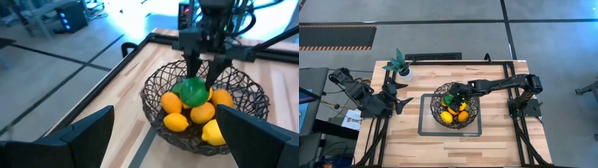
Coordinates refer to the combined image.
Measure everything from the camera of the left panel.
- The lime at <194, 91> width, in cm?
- Around 6 cm
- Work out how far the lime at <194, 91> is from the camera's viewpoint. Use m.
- Around 0.35 m
